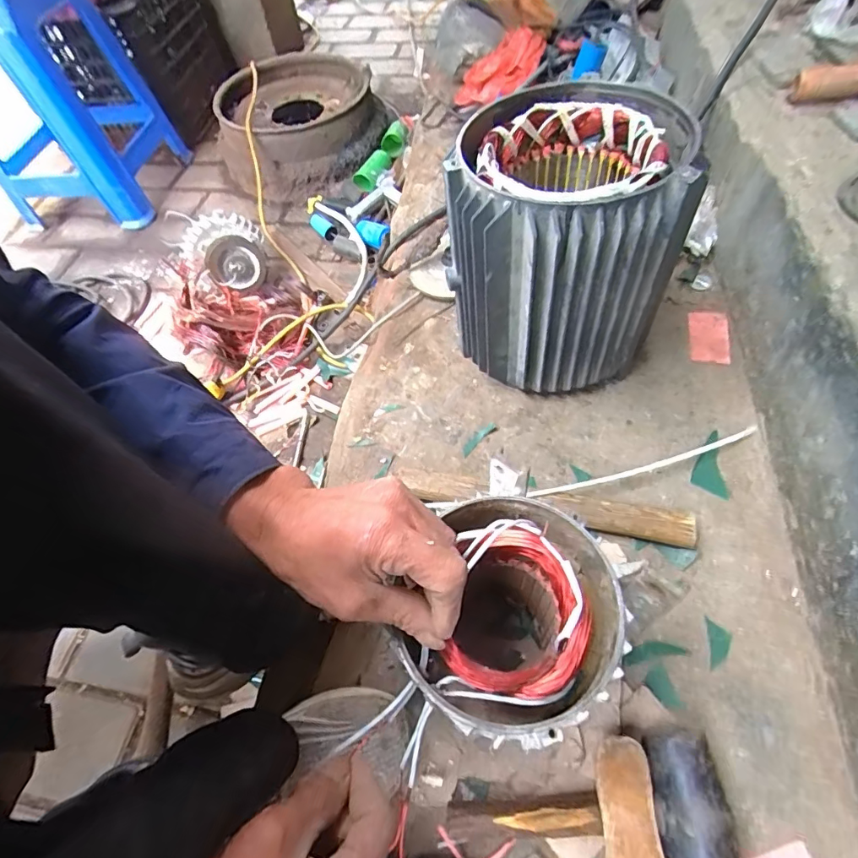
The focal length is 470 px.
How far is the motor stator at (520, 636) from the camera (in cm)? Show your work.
Edges: (525, 498), (525, 749)
True size ≈ 20.9 cm
Size in the image = 749 − 498 = 251 px
Depth = focal length × true size ÷ size in the image = 470 × 20.9 ÷ 251 = 39.1 cm
